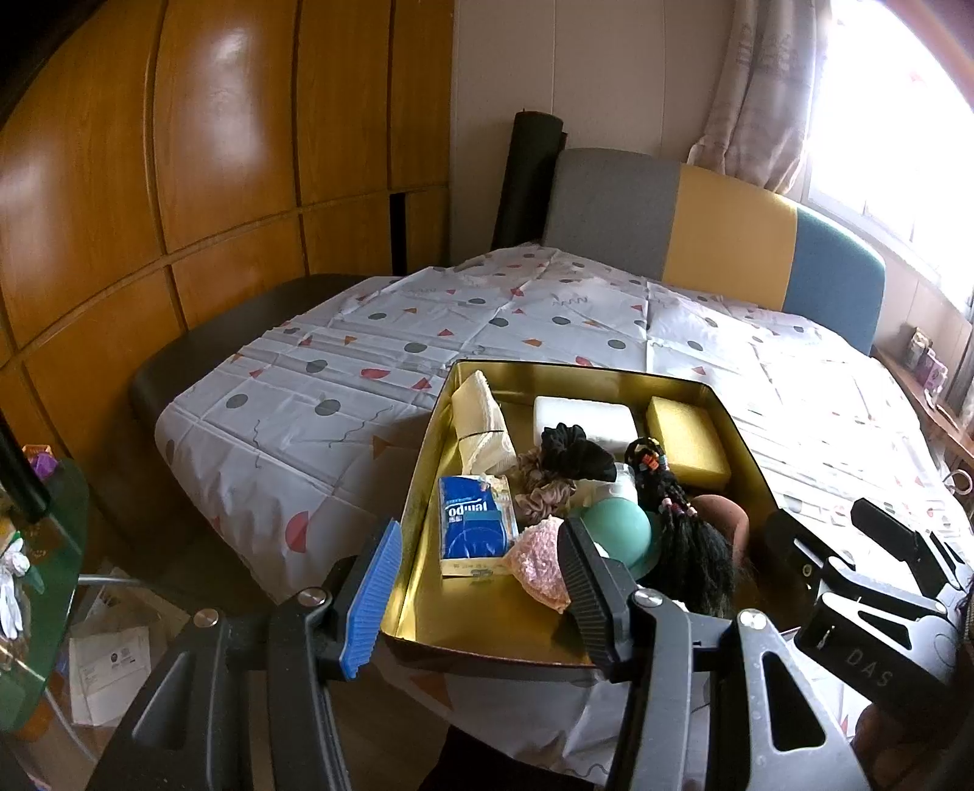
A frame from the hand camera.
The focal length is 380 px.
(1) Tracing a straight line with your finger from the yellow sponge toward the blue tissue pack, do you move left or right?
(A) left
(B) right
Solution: A
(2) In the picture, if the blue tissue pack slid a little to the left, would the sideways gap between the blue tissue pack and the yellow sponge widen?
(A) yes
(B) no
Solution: A
